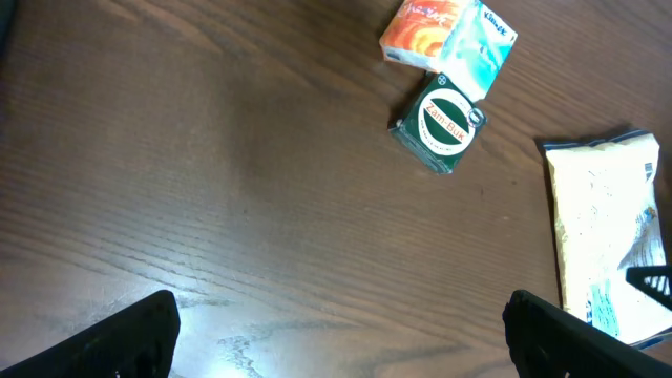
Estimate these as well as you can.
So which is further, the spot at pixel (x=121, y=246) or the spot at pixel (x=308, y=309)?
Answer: the spot at pixel (x=308, y=309)
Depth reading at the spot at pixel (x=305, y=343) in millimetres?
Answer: 281 mm
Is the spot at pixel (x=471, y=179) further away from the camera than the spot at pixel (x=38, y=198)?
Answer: yes
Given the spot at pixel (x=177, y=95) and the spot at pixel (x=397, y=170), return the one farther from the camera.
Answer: the spot at pixel (x=397, y=170)
